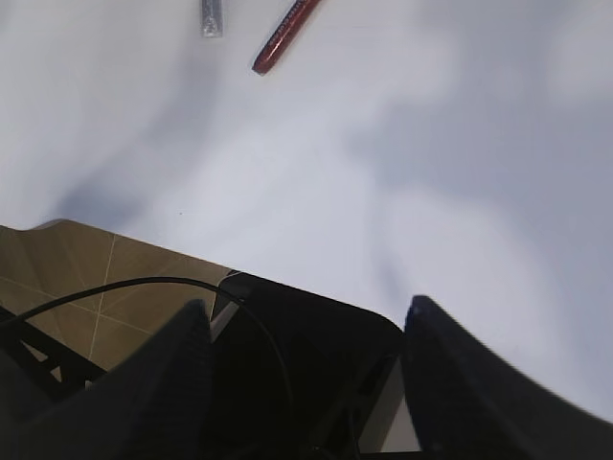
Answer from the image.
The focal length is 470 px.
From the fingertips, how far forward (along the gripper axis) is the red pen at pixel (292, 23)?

about 29.8 centimetres

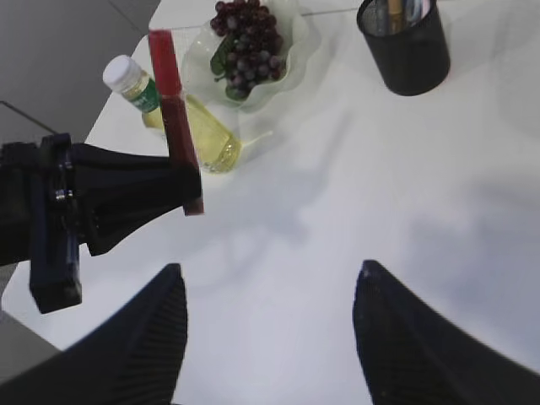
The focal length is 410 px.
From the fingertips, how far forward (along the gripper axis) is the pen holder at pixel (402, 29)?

about 37.6 centimetres

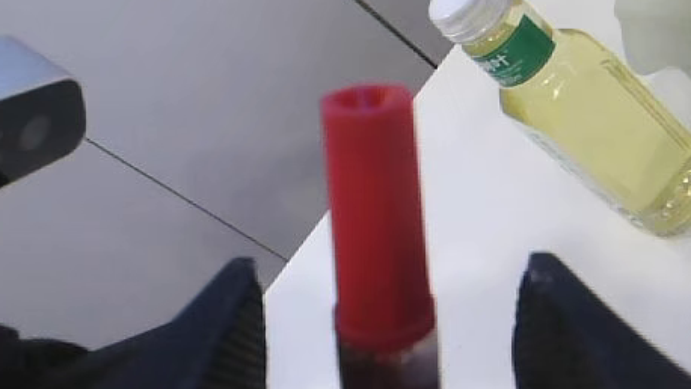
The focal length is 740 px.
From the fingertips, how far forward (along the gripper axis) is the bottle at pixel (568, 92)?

about 26.3 centimetres

